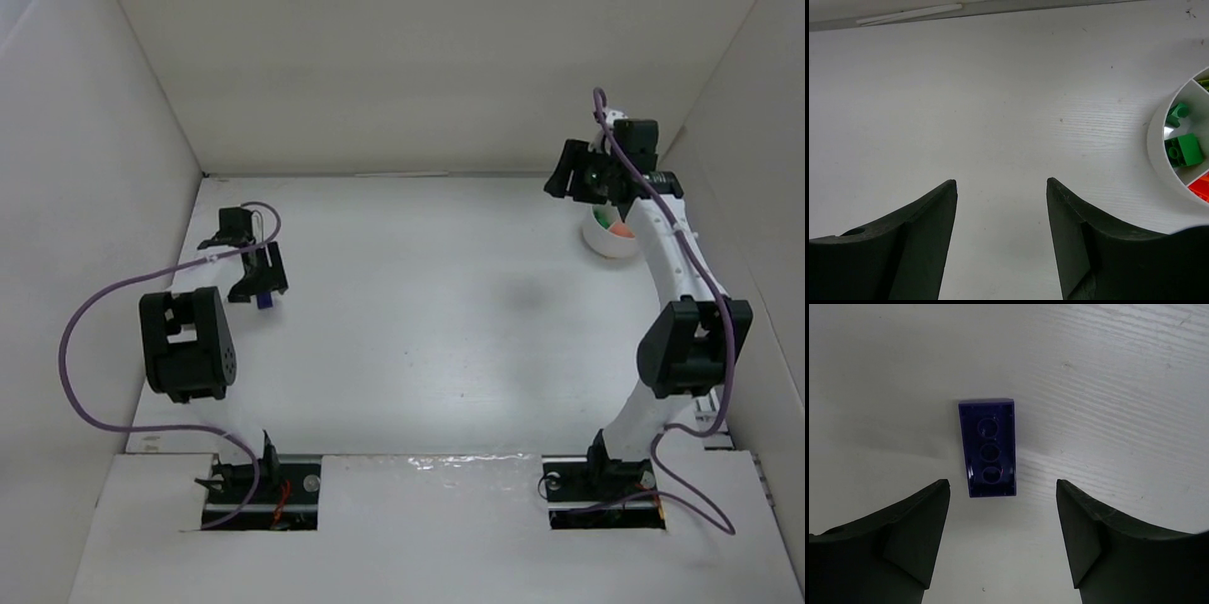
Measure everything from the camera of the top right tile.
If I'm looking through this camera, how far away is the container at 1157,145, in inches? 10.2 in from the camera.
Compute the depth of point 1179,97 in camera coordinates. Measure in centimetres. 25.8 cm or so.
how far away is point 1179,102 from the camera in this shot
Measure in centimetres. The depth is 26.6 cm.
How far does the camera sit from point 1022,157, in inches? 14.8 in, roughly.
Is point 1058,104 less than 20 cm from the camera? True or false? False.
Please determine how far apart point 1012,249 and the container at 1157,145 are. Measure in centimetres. About 24.6 cm, straight-line.
